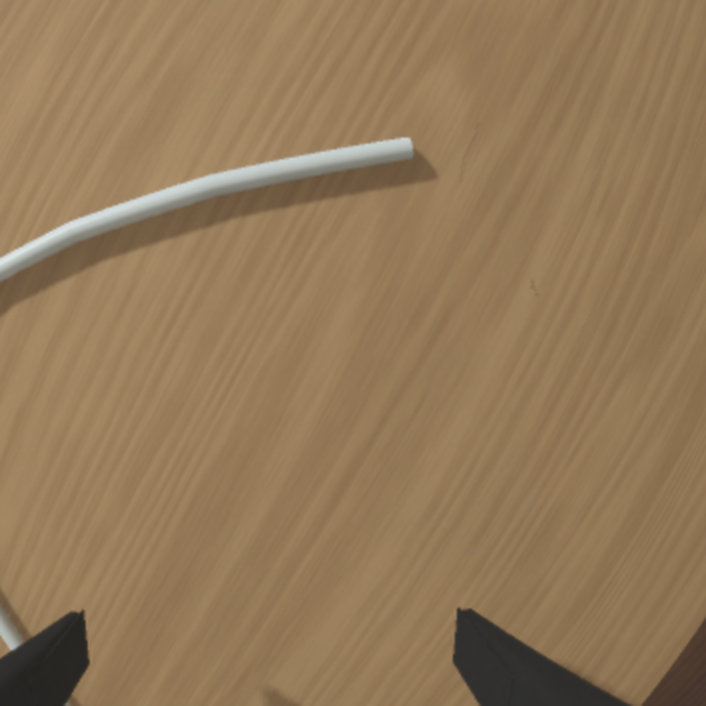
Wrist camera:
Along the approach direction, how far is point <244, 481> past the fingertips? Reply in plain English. Along where the gripper points, the separation between its tips and point <244, 481> is 2.8 cm.
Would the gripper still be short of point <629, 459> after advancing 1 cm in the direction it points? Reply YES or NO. YES
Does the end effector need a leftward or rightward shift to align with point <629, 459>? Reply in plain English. Measured against the claw, point <629, 459> lies right.
